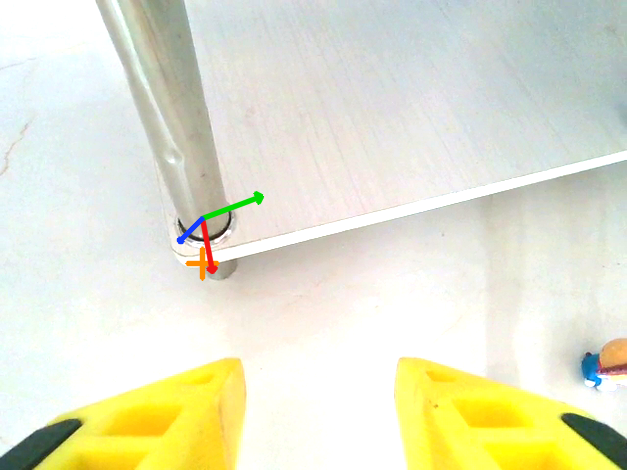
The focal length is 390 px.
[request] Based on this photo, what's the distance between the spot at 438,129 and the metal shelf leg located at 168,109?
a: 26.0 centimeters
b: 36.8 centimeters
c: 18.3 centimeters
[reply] c
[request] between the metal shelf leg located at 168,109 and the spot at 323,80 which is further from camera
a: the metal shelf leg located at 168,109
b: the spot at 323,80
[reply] b
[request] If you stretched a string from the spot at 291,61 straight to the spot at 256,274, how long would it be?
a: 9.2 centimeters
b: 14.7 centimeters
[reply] b
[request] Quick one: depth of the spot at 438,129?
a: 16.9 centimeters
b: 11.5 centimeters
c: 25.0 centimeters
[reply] c
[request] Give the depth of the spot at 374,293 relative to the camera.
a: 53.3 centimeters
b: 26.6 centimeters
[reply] b
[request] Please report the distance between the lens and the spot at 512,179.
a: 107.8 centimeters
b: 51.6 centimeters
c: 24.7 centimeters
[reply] c
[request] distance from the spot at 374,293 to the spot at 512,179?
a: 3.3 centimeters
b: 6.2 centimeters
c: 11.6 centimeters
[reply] c
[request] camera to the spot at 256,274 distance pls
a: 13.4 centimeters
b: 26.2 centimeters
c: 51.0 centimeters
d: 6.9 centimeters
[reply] b
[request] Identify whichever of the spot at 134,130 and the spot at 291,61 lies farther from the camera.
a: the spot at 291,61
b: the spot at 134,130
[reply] b
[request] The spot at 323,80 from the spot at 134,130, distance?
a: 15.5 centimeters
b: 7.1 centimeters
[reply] a
